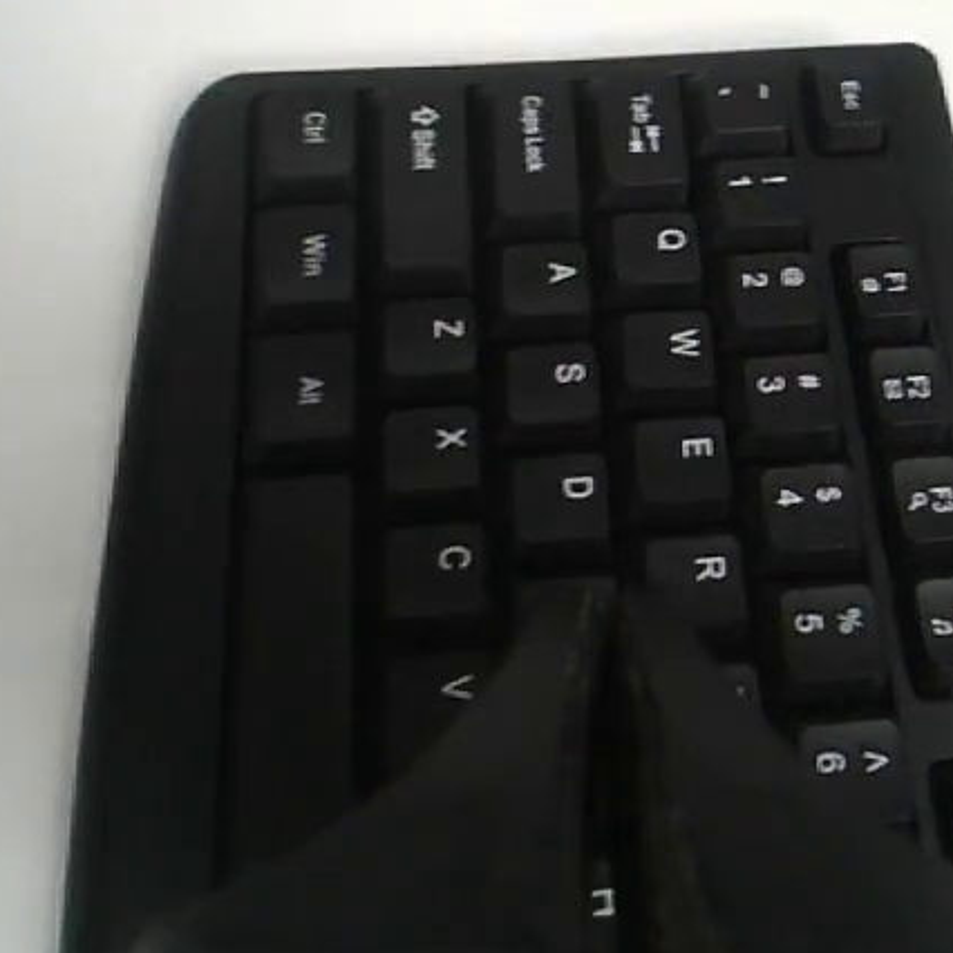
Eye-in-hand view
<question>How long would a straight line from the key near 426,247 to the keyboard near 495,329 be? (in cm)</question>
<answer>1.8 centimetres</answer>
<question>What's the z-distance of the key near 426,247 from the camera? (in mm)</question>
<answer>180 millimetres</answer>
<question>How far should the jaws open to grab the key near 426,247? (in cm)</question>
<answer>1.4 centimetres</answer>
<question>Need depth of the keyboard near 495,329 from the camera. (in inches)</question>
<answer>7.0 inches</answer>
